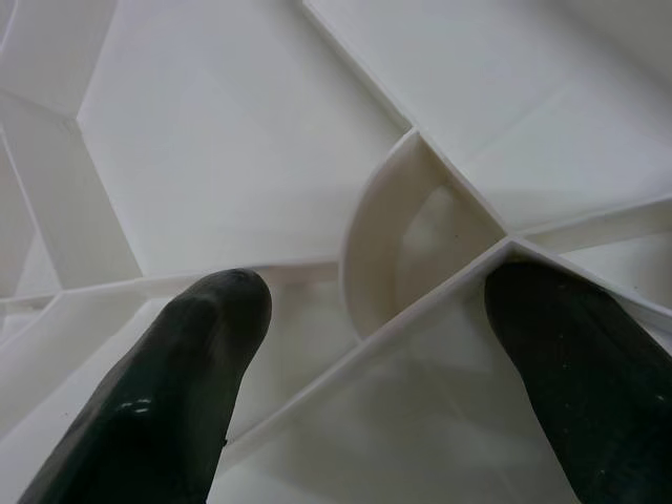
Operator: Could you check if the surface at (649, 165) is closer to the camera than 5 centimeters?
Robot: no
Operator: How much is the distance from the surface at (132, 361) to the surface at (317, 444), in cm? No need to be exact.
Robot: The distance is about 6 centimeters.
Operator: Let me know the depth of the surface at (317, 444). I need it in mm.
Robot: Roughly 108 millimeters.
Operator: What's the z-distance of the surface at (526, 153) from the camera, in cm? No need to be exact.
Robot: It's 10 centimeters away.
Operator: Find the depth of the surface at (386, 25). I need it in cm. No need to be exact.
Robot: Maybe 12 centimeters.
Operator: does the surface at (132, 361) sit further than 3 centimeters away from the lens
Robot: yes
